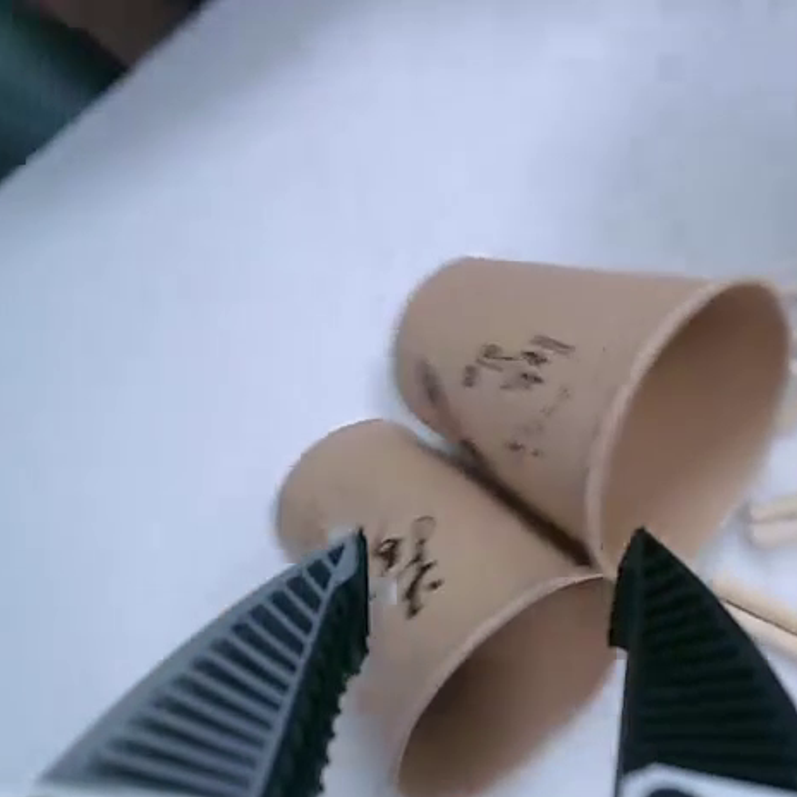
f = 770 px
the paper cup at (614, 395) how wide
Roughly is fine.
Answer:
I'd estimate 6 cm.
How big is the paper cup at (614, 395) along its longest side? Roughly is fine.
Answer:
Estimated 9 cm.
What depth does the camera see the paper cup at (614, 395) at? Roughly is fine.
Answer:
15 cm, roughly.
